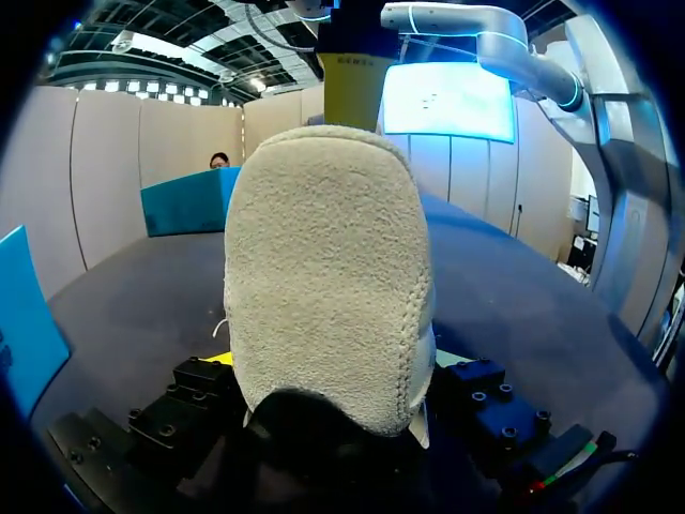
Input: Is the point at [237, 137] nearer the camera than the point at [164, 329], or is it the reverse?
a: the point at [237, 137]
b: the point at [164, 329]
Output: b: the point at [164, 329]
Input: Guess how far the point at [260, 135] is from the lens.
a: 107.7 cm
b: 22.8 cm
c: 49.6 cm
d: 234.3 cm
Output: d: 234.3 cm
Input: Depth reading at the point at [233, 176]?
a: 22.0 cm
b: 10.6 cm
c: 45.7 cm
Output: c: 45.7 cm
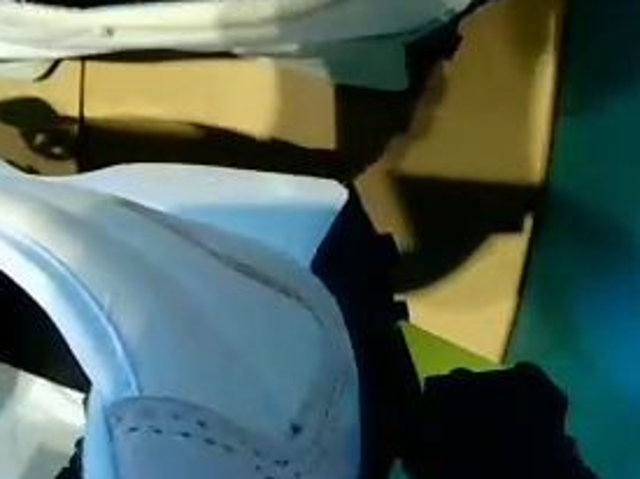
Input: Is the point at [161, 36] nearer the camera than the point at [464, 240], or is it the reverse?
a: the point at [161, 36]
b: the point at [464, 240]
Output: a: the point at [161, 36]
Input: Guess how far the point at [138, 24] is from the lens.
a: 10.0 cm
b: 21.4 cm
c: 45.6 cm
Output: a: 10.0 cm
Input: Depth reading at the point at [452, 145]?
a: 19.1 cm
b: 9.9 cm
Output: a: 19.1 cm
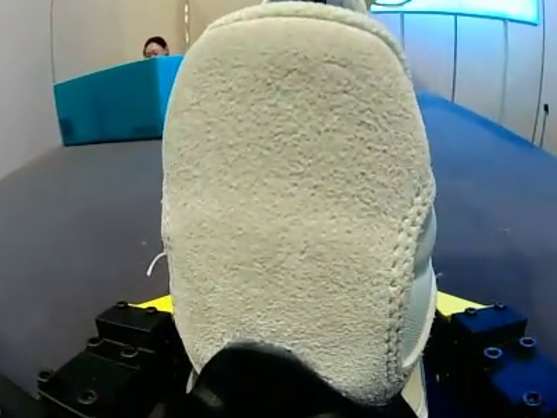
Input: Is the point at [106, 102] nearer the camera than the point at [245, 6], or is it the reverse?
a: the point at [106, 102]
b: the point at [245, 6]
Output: a: the point at [106, 102]
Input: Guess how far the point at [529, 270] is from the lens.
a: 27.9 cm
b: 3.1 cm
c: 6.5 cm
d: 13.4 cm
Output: d: 13.4 cm
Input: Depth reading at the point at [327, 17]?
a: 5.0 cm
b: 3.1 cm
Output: a: 5.0 cm
